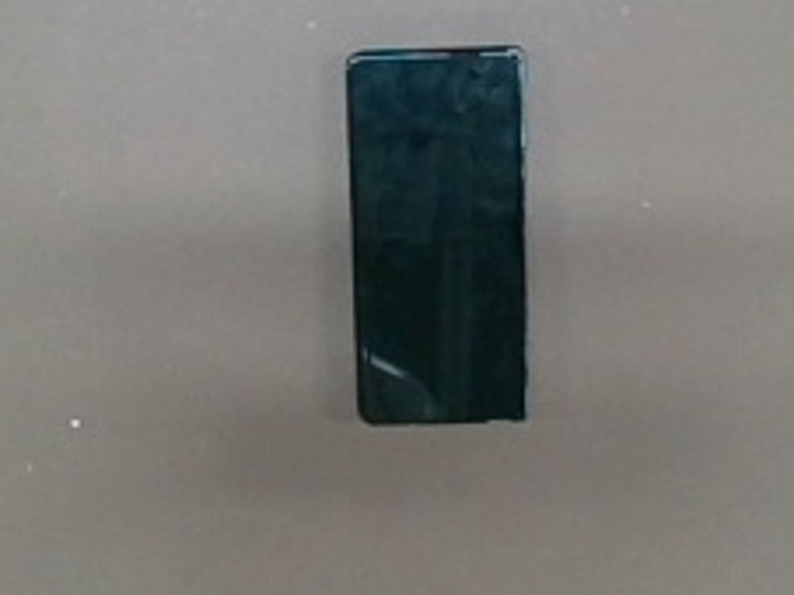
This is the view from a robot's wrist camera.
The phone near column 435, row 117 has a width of 7 cm.
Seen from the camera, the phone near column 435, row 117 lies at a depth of 55 cm.
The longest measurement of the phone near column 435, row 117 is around 16 cm.
